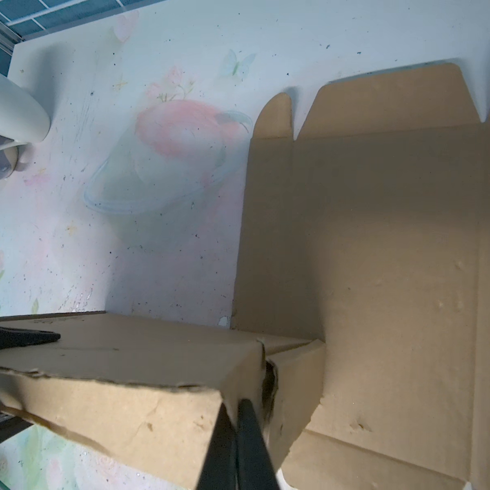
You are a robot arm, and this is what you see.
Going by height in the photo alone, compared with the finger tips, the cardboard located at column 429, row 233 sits higher.
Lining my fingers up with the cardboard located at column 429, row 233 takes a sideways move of 0.171 meters to the right.
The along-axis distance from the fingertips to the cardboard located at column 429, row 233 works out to 0.157 meters.
